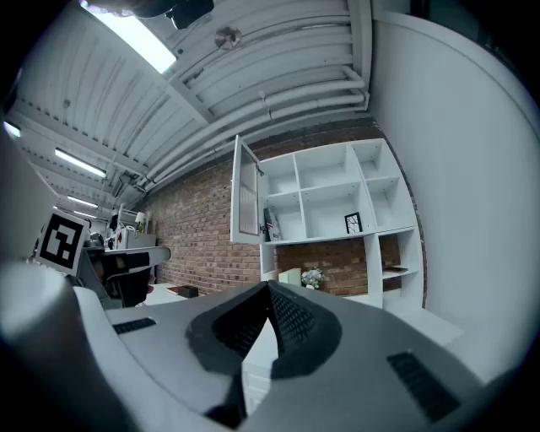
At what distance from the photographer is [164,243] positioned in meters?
1.614

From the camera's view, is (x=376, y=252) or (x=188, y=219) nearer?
(x=376, y=252)

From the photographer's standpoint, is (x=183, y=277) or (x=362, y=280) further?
(x=183, y=277)

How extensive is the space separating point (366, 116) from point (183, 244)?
9.159ft

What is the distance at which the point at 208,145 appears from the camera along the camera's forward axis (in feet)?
4.528

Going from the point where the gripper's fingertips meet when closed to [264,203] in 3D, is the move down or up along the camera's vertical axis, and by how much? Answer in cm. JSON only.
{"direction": "up", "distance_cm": 14.7}

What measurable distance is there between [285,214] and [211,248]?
0.872m

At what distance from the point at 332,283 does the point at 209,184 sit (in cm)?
171.1

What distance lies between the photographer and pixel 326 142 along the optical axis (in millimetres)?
1148

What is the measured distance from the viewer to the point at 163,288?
1129mm

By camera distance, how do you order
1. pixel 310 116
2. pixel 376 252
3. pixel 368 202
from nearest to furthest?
1. pixel 376 252
2. pixel 368 202
3. pixel 310 116

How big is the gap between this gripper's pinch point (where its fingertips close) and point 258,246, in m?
1.027

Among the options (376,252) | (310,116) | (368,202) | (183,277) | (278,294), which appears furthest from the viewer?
(183,277)

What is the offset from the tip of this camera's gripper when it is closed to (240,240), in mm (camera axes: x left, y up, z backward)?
(132, -62, -479)

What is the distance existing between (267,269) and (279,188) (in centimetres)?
67.2

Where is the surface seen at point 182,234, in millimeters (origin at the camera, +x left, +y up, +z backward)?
(1164, -234, -1490)

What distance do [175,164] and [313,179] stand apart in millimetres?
1917

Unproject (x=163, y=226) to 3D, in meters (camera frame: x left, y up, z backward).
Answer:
(1.746, -0.163, -1.717)

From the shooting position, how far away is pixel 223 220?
1.311 m

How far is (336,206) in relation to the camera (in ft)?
2.991

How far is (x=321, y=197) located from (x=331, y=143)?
70.3 centimetres

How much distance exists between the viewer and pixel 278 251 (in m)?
1.042

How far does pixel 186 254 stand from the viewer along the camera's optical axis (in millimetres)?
1384

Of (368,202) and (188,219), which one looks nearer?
(368,202)

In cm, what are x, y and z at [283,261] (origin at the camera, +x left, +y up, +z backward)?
(-10.5, -36.6, -100.7)

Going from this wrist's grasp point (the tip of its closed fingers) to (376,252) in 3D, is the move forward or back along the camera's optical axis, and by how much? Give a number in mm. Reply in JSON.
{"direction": "forward", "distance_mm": 467}

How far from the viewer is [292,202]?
965 millimetres
